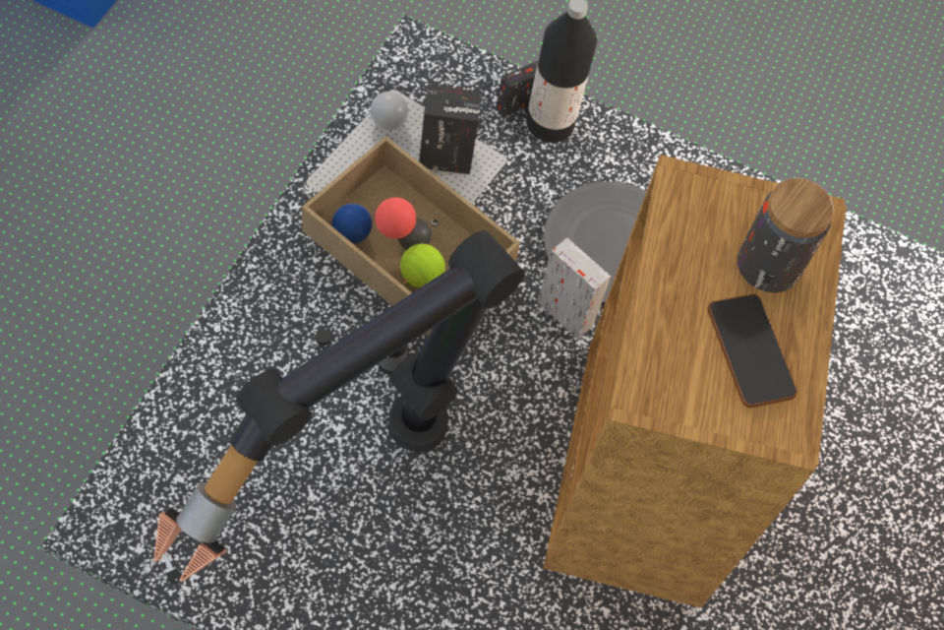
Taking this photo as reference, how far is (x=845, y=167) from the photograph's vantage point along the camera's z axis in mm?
3593

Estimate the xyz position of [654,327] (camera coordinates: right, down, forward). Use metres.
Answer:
(0.219, 0.015, 1.638)

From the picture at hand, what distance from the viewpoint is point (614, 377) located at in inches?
70.79

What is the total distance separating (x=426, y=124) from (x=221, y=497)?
74.6cm

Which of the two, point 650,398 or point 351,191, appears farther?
point 351,191

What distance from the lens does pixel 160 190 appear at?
3.362m

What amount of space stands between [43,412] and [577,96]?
1474mm

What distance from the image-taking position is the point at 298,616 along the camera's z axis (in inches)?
77.86

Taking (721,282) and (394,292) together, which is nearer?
(721,282)

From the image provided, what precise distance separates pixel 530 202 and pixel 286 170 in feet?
3.993

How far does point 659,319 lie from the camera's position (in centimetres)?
164.4

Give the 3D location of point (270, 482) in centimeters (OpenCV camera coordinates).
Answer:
(-30.5, 25.4, 207.1)

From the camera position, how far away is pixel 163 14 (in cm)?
362.5

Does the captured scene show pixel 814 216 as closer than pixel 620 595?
Yes

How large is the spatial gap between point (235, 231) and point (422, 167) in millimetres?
1156

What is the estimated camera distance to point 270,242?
2.273 m

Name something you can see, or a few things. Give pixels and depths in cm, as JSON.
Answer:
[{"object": "box", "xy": [516, 90], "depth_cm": 238.7}]

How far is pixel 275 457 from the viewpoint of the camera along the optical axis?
2.092m
